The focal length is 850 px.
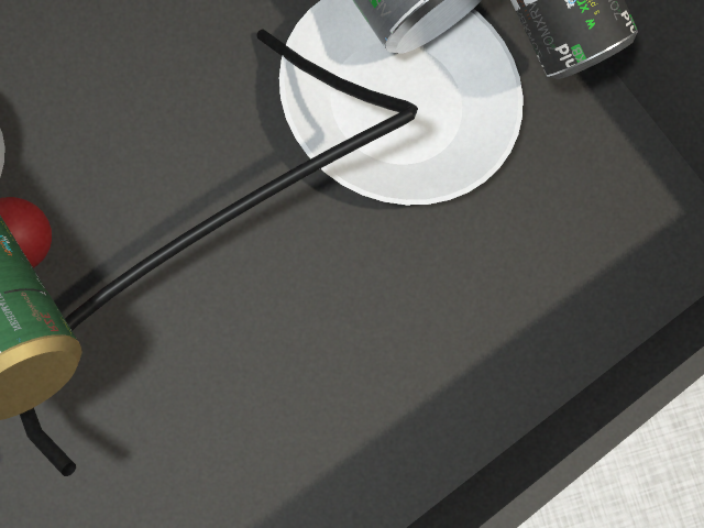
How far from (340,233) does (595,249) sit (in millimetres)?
156

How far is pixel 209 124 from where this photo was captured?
0.49 meters

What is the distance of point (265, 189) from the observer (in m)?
0.42

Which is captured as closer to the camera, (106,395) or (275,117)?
(106,395)

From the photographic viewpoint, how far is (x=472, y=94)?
20.36 inches

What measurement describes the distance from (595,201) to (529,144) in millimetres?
53

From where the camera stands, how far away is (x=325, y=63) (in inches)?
19.90

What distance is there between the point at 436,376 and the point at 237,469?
0.393ft

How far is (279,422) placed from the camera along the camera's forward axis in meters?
0.45

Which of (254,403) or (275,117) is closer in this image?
(254,403)

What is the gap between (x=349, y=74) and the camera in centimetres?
51.1

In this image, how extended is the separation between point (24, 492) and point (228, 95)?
0.24 m

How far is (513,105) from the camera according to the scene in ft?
1.66

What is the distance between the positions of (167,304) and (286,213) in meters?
0.08

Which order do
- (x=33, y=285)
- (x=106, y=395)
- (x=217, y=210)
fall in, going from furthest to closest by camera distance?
(x=217, y=210) > (x=106, y=395) > (x=33, y=285)

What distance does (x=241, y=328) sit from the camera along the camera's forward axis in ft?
1.51

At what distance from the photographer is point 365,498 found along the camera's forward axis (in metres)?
0.45

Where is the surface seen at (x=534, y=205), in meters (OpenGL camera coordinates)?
(0.110, 0.036, -0.511)

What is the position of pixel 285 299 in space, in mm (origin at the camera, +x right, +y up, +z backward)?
(-37, -20, -470)

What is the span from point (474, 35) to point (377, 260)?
0.504 feet

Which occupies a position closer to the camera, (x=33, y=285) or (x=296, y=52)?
(x=33, y=285)

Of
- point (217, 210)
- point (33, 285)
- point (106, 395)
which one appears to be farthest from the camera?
point (217, 210)

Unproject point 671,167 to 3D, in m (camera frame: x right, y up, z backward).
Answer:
(0.202, 0.061, -0.534)
